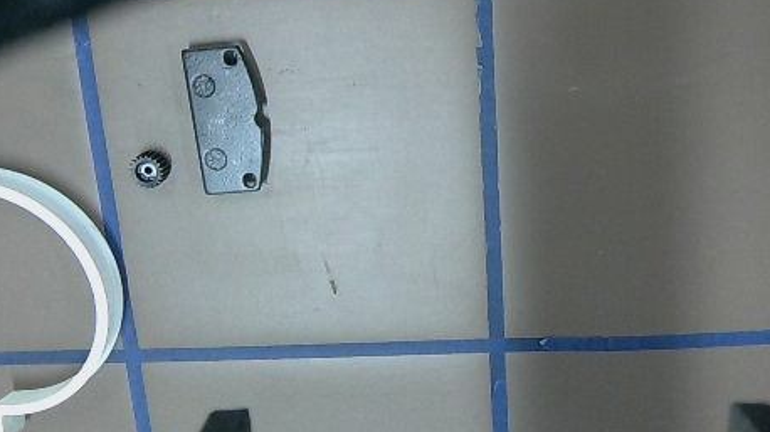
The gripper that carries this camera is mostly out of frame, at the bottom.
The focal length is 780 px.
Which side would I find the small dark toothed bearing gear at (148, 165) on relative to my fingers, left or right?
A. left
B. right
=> A.
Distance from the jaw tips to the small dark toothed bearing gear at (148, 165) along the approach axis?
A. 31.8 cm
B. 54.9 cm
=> A.
